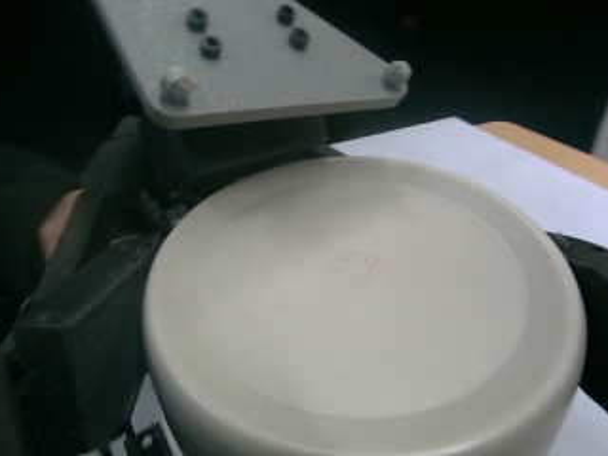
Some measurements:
**Question:** Length of the straight line joining the spot at [426, 33] and the spot at [593, 329] in millimetres? Number only.
**Answer:** 1347

**Question:** I want to know how far the spot at [312, 265] is from the camera. I need it in millimetres. Number only.
**Answer:** 78

**Question:** Quick one: depth of the spot at [84, 401] in millimetres? Number only.
**Answer:** 63

**Question:** The spot at [468, 297] to the spot at [413, 160], how far in millimetres? Number only.
**Answer:** 447

**Question:** What is the depth value of the spot at [426, 33] in millimetres? Number only.
**Answer:** 1233

**Question:** Range to the spot at [593, 329] in millimetres? Number only.
**Answer:** 73

**Question:** how far away is the spot at [84, 401] from the spot at [312, 265]
I need it in millimetres. Number only.
**Answer:** 43

**Question:** Range to the spot at [413, 160] in millimetres? Number only.
**Answer:** 495

